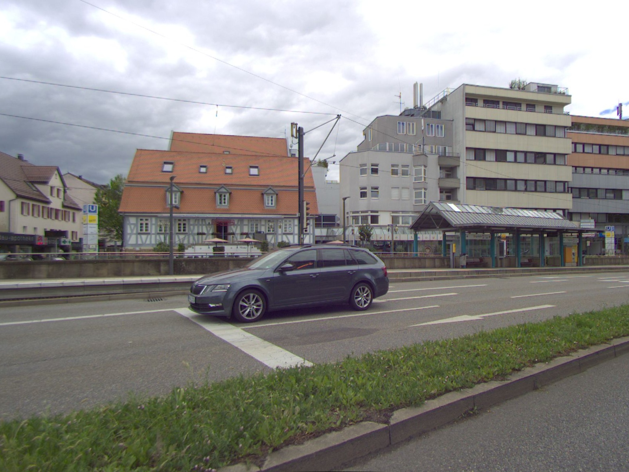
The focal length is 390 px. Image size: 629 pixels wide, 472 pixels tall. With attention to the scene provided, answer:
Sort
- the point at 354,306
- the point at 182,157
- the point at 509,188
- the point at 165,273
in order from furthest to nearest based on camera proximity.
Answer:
the point at 509,188, the point at 182,157, the point at 165,273, the point at 354,306

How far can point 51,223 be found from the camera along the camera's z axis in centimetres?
5476

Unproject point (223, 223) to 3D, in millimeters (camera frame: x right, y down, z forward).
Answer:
(-8191, -1118, 35974)

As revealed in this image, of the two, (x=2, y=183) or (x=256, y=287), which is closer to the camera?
(x=256, y=287)

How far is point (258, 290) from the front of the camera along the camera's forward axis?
7626 mm

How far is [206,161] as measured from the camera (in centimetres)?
4264

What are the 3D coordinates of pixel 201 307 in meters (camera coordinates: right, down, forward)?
(-2.11, 1.30, 7.43)

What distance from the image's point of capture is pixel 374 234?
47787 millimetres

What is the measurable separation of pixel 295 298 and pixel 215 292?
160 cm

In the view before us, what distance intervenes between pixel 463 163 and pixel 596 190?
91.4 ft

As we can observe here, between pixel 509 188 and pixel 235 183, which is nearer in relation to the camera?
pixel 235 183

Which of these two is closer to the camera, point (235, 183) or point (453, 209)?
point (453, 209)

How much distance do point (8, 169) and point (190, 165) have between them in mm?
26533

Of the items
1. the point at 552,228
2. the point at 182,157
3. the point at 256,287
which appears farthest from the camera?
the point at 182,157

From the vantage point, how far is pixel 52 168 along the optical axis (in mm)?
55133

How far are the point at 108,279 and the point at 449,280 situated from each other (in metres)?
13.5

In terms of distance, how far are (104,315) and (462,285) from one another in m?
11.1

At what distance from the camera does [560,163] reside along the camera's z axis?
175ft

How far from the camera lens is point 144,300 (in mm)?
11575

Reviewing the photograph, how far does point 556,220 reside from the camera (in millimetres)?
35761

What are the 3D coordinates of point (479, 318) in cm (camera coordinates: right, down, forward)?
(327, 156, 743)

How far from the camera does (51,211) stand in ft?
180

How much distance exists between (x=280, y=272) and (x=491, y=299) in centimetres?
595
